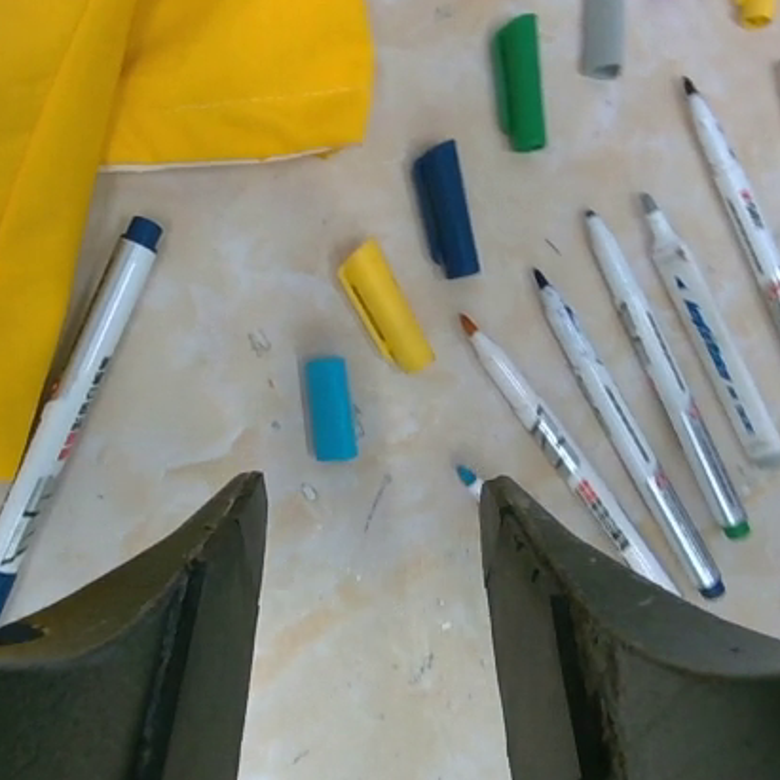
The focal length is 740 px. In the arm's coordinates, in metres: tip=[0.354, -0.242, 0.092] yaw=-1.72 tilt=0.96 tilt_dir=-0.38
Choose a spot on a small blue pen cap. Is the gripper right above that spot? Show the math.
Small blue pen cap: at (327, 380)
Spot straight below the gripper: (299, 479)
Error right in the picture ≈ 0.007 m
Error up in the picture ≈ 0.029 m
Picture right, in the arm's axes = (cos(yaw), sin(yaw)) = (cos(-1.72), sin(-1.72)) = (-0.149, -0.989)
Picture up, in the arm's axes = (-sin(yaw), cos(yaw)) = (0.989, -0.149)
Move = error right × picture right + error up × picture up = 0.007 × (-0.149, -0.989) + 0.029 × (0.989, -0.149) = (0.028, -0.011) m
Goal = tip + move = (0.354, -0.242) + (0.028, -0.011) = (0.382, -0.253) m
Distance to move = √(0.028² + (-0.011)²) = 0.030 m
Lined up (within 0.02 m)? 0.030 ≥ 0.02, so no
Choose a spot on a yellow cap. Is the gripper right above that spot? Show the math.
Yellow cap: at (369, 281)
Spot straight below the gripper: (299, 479)
Error right in the picture ≈ 0.018 m
Error up in the picture ≈ 0.059 m
Picture right, in the arm's axes = (cos(yaw), sin(yaw)) = (cos(-1.72), sin(-1.72)) = (-0.149, -0.989)
Picture up, in the arm's axes = (-sin(yaw), cos(yaw)) = (0.989, -0.149)
Move = error right × picture right + error up × picture up = 0.018 × (-0.149, -0.989) + 0.059 × (0.989, -0.149) = (0.056, -0.027) m
Goal = tip + move = (0.354, -0.242) + (0.056, -0.027) = (0.410, -0.269) m
Distance to move = √(0.056² + (-0.027)²) = 0.062 m
Lined up (within 0.02 m)? 0.062 ≥ 0.02, so no
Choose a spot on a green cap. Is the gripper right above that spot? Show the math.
Green cap: at (517, 44)
Spot straight below the gripper: (299, 479)
Error right in the picture ≈ 0.066 m
Error up in the picture ≈ 0.137 m
Picture right, in the arm's axes = (cos(yaw), sin(yaw)) = (cos(-1.72), sin(-1.72)) = (-0.149, -0.989)
Picture up, in the arm's axes = (-sin(yaw), cos(yaw)) = (0.989, -0.149)
Move = error right × picture right + error up × picture up = 0.066 × (-0.149, -0.989) + 0.137 × (0.989, -0.149) = (0.126, -0.086) m
Goal = tip + move = (0.354, -0.242) + (0.126, -0.086) = (0.480, -0.328) m
Distance to move = √(0.126² + (-0.086)²) = 0.153 m
Lined up (within 0.02 m)? 0.153 ≥ 0.02, so no
